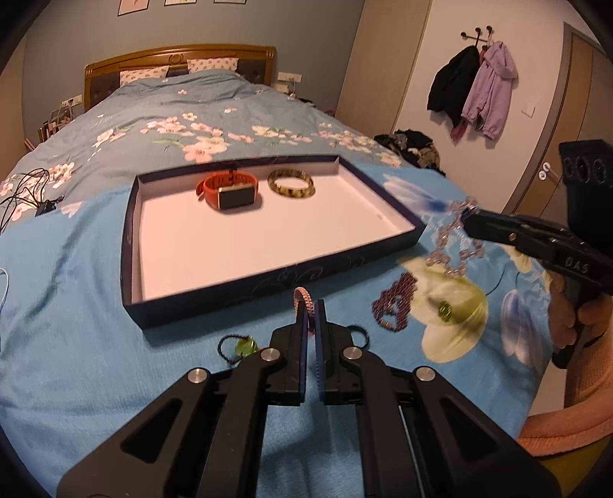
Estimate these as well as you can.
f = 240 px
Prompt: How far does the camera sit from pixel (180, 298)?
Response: 130 millimeters

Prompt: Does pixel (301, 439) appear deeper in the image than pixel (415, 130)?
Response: No

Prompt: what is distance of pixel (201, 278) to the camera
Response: 176 millimeters

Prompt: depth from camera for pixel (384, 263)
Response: 234 millimeters

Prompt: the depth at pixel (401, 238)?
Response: 234 millimeters

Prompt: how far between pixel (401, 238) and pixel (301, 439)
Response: 204 millimeters

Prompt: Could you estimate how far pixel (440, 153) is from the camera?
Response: 1487 millimeters

